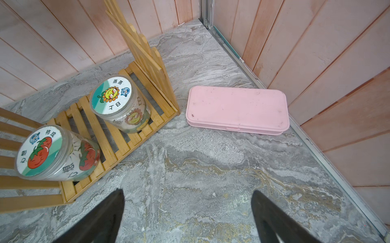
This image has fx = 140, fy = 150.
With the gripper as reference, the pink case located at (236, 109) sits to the right.
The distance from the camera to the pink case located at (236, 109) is 286 millimeters.
